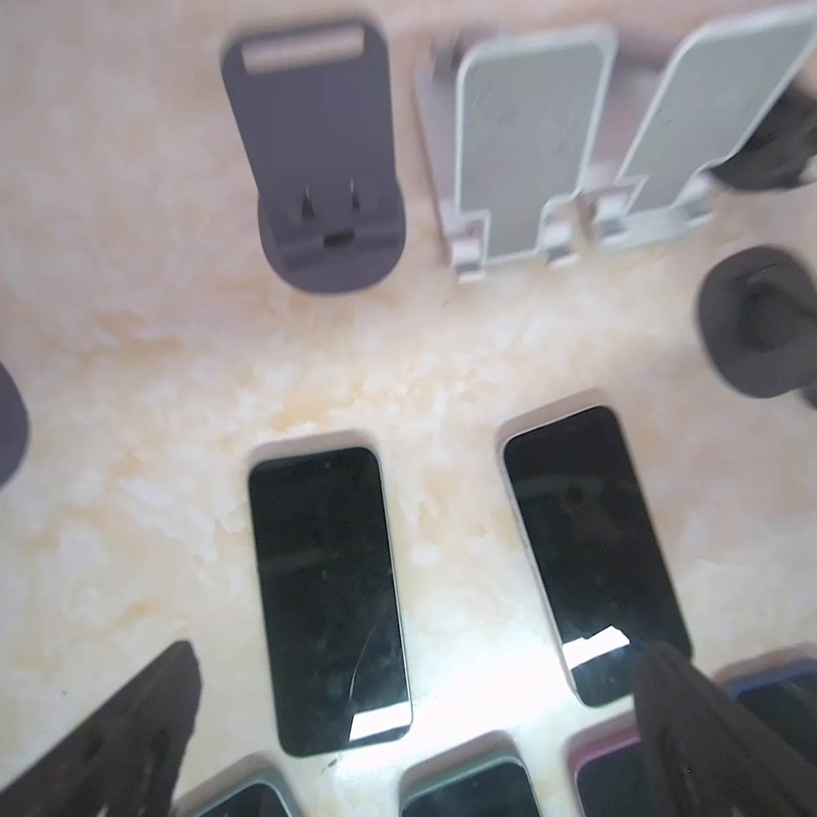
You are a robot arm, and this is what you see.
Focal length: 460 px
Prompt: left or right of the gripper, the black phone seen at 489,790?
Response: I'm going with right.

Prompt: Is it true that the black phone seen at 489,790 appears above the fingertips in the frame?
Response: No.

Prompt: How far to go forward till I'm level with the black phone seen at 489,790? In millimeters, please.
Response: Around 66 millimeters to go.

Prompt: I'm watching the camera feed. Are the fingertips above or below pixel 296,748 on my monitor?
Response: The fingertips appear above pixel 296,748 in the image.

